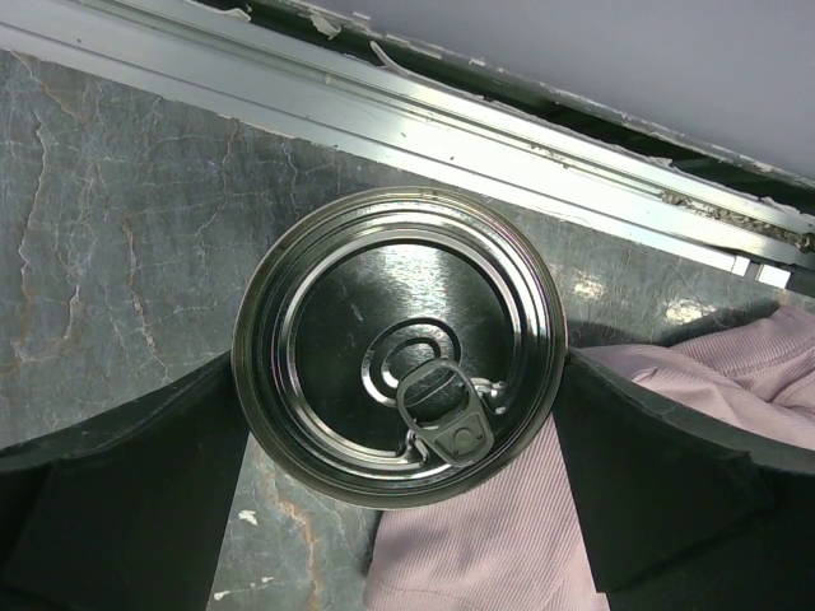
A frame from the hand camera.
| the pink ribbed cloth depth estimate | 0.215 m |
